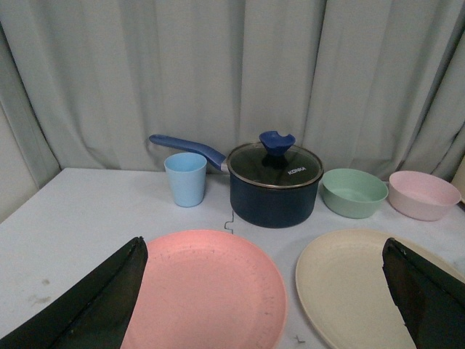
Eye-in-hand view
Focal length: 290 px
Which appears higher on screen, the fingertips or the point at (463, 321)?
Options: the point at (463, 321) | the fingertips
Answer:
the fingertips
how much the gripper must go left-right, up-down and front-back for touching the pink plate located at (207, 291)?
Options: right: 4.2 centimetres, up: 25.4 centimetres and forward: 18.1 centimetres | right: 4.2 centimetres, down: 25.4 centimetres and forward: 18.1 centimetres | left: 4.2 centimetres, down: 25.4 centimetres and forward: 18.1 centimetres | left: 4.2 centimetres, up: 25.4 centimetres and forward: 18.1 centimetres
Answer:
left: 4.2 centimetres, down: 25.4 centimetres and forward: 18.1 centimetres
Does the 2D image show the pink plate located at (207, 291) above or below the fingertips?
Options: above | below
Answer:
below
